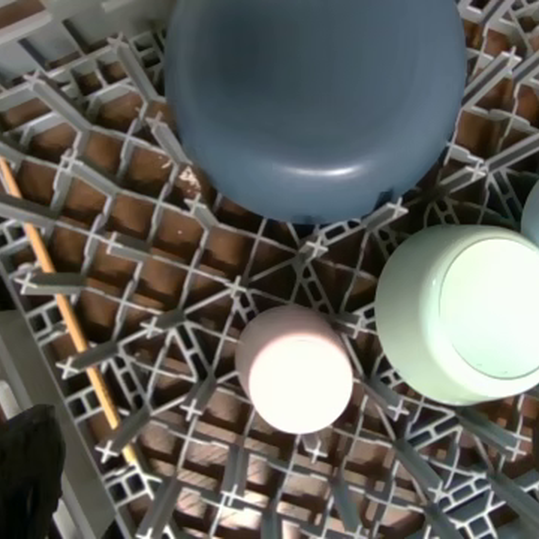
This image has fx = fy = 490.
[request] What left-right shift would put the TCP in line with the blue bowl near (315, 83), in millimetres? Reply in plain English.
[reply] The side offset from the fingertips to the blue bowl works out to 12 mm to the right.
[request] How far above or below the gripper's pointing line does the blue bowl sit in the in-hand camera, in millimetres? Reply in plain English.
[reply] In the eye-in-hand camera, the up/down gap between the gripper's aim and the blue bowl is 52 mm up.
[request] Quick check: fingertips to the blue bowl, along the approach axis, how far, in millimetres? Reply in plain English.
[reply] Measured along the approach axis, the fingertips are short of the blue bowl by 227 mm.
